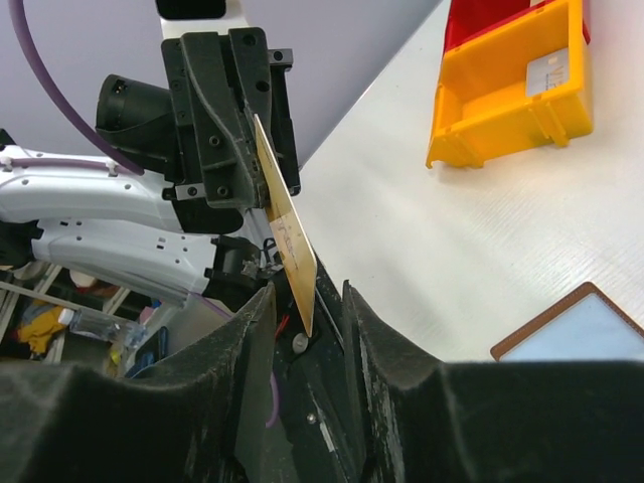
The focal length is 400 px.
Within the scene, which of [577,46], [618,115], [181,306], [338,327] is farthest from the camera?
[181,306]

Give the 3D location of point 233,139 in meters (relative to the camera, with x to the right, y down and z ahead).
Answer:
(-0.044, -0.051, 0.193)

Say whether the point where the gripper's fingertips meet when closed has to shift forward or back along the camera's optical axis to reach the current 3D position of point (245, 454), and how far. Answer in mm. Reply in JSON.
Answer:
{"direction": "back", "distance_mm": 65}

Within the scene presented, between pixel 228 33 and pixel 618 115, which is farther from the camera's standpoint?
pixel 618 115

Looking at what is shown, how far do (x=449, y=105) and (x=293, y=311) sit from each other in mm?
351

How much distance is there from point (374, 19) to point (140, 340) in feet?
2.776

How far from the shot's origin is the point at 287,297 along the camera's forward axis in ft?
1.894

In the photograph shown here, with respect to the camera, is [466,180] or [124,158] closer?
[124,158]

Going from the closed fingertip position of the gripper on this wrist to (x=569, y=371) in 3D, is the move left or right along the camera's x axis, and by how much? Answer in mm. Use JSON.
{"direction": "right", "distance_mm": 27}

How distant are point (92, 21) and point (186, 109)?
1.572 ft

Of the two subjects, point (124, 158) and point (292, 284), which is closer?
point (292, 284)

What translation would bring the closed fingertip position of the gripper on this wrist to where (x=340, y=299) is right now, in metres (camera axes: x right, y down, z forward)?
(0.027, 0.056, 0.387)

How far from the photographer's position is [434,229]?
1.547 feet

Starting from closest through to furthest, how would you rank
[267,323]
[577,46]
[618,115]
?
[267,323] < [577,46] < [618,115]

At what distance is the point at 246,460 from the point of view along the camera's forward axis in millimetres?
85

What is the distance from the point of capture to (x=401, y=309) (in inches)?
18.02

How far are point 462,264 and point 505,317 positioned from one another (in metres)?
0.077

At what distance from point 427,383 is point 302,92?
2.476 feet

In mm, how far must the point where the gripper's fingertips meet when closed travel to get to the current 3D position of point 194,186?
136

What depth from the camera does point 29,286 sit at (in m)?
2.241

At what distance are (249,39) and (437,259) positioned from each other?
0.312 m

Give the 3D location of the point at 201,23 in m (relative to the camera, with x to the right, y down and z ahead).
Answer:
(-0.076, -0.136, 0.242)

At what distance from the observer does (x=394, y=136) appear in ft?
1.955

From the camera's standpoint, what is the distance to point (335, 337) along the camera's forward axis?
0.517 meters

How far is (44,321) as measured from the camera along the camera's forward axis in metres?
2.208

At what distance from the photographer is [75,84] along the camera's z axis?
0.600m

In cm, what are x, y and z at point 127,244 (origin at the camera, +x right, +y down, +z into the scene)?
(-22.9, 0.0, 45.6)
